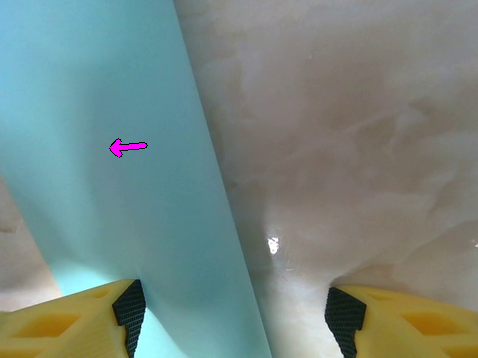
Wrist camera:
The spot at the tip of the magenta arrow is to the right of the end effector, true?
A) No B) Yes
A)
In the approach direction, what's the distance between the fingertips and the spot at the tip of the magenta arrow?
0.6 inches.
